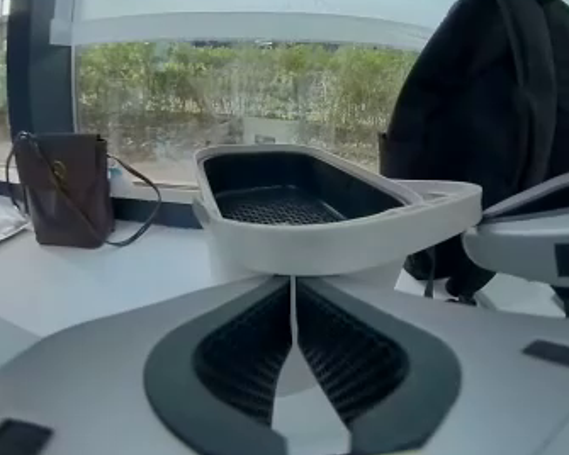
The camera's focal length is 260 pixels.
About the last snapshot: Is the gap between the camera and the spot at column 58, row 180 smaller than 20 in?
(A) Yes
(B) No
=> (A)
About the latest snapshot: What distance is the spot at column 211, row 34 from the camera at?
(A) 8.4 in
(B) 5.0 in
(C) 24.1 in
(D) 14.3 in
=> (D)
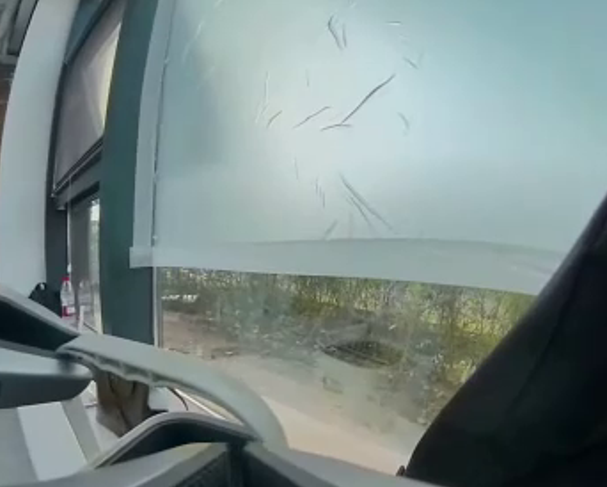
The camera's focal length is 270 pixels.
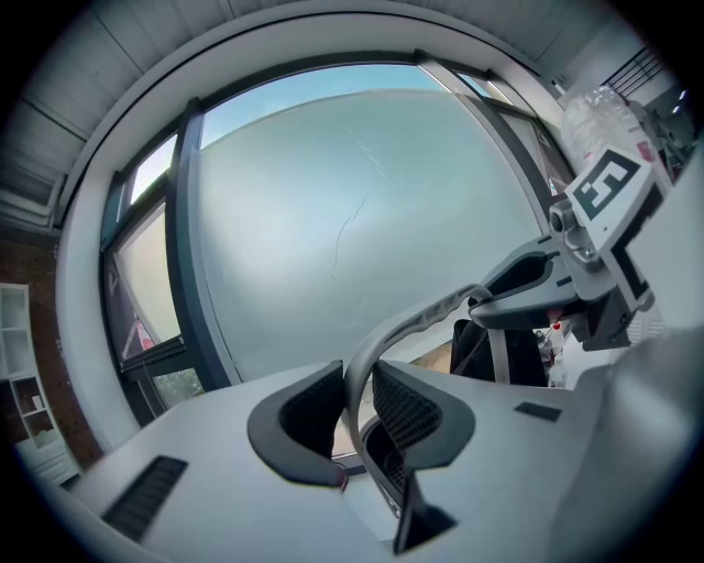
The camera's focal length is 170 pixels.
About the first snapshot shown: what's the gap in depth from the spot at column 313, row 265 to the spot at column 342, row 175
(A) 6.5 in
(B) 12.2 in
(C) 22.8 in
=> (A)
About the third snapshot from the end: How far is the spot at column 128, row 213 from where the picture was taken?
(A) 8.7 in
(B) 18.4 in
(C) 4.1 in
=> (B)
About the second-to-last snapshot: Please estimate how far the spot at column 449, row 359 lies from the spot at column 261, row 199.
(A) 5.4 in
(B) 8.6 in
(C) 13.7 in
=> (C)
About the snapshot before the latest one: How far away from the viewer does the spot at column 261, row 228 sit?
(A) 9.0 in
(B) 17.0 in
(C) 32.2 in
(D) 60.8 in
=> (B)
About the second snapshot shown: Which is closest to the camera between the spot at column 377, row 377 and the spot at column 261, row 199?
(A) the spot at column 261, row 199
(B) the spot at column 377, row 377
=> (B)
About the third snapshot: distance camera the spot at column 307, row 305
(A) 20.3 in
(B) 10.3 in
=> (A)
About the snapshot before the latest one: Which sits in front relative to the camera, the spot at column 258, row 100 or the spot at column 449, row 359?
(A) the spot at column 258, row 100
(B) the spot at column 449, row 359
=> (B)
